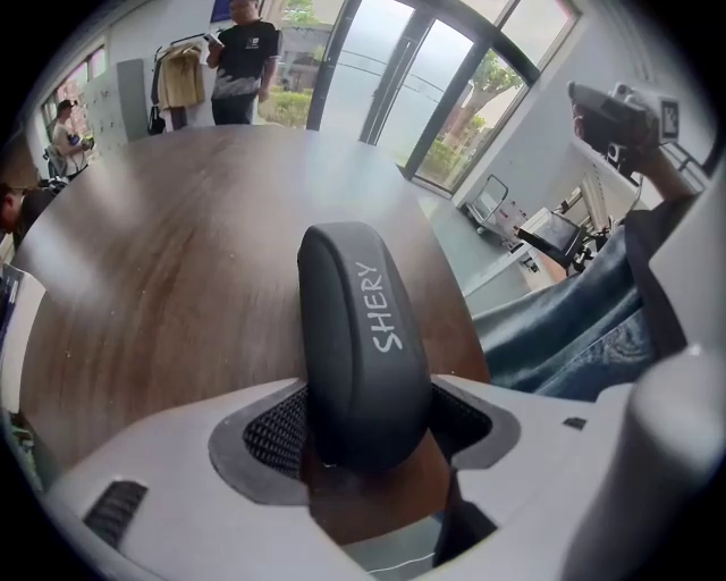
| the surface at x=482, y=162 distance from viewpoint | 200.7 centimeters. |
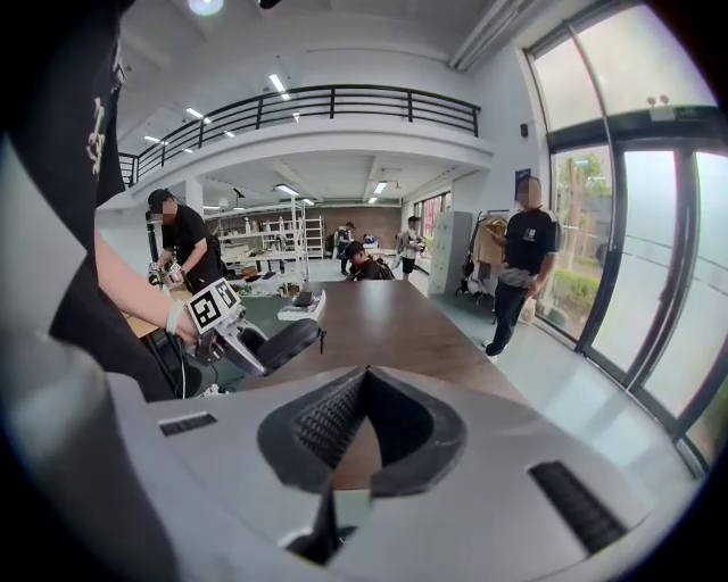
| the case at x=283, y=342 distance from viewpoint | 29.9 centimeters. |
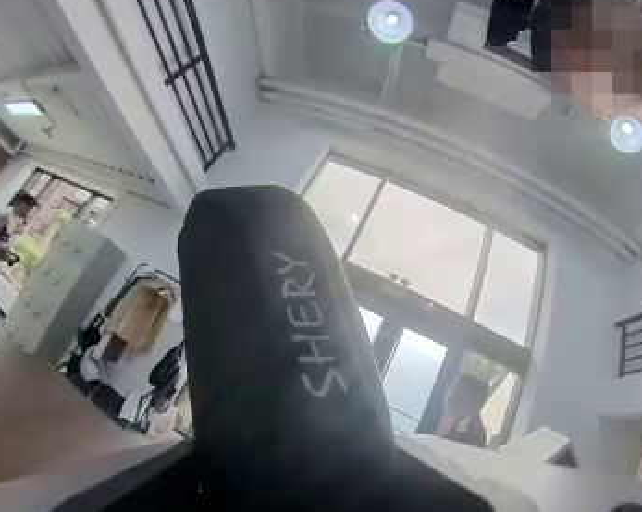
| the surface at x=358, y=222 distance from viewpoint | 373.1 centimeters. |
